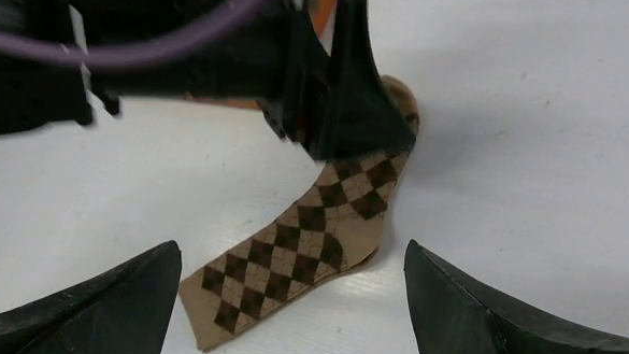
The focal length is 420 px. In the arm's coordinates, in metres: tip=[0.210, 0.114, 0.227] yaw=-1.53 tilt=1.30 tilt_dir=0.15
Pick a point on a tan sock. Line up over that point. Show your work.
Tan sock: at (329, 230)
Spot straight below the gripper: (400, 327)
Offset right in the picture ≈ -0.057 m
Offset up in the picture ≈ 0.086 m
Picture right, in the arm's axes = (cos(yaw), sin(yaw)) = (cos(-1.53), sin(-1.53)) = (0.041, -0.999)
Picture up, in the arm's axes = (-sin(yaw), cos(yaw)) = (0.999, 0.041)
Move = offset right × picture right + offset up × picture up = -0.057 × (0.041, -0.999) + 0.086 × (0.999, 0.041) = (0.084, 0.060) m
Goal = tip + move = (0.210, 0.114) + (0.084, 0.060) = (0.294, 0.174) m
Length of the move = √(0.084² + 0.060²) = 0.103 m
Lined up already (within 0.02 m)? 0.103 ≥ 0.02, so no
